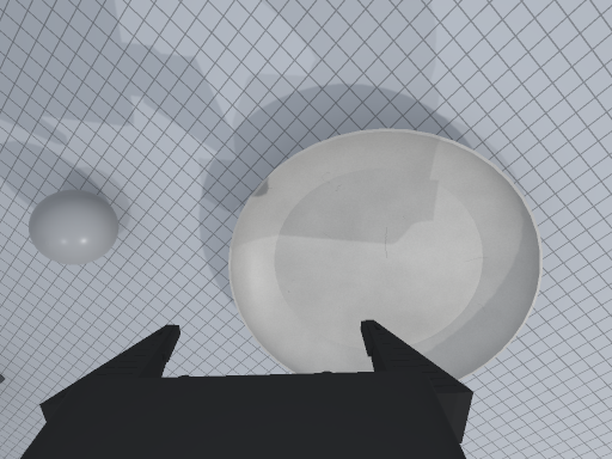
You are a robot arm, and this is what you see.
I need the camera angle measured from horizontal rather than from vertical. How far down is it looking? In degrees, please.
66°
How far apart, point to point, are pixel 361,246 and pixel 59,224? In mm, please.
149 mm
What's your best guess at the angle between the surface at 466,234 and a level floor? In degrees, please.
0°
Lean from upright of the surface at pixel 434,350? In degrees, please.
62°
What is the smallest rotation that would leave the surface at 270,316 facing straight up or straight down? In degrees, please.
32°
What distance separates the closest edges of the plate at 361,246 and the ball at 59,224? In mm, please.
63 mm
